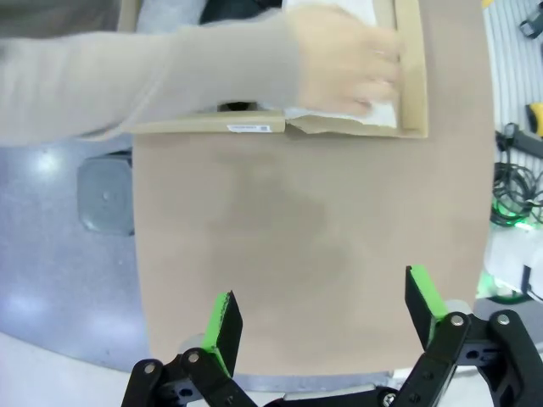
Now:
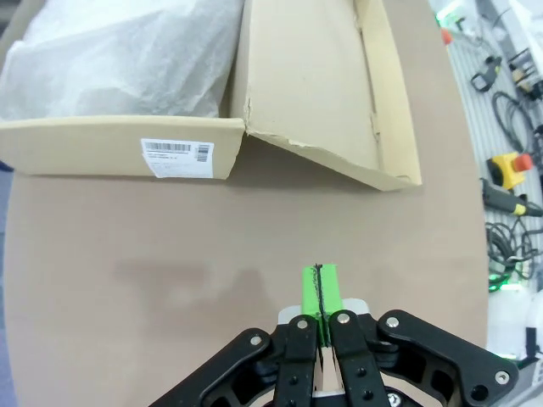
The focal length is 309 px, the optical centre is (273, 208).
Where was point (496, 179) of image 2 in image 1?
[532, 124]
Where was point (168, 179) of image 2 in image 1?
[244, 133]
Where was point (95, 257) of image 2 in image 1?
[198, 184]
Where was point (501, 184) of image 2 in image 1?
[535, 130]
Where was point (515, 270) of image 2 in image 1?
[531, 212]
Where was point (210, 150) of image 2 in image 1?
[268, 127]
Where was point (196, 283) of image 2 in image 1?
[264, 199]
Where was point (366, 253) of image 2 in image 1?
[382, 183]
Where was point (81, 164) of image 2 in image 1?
[185, 129]
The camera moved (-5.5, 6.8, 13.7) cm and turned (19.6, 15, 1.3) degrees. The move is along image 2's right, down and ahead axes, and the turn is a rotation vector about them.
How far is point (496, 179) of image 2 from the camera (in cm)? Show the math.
Same point in image 1: (532, 124)
Lens distortion: too large to triangulate
Depth ~ 57.4 cm
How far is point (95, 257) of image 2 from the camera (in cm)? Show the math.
Same point in image 1: (198, 184)
Lens distortion: too large to triangulate
Depth ~ 25.0 cm
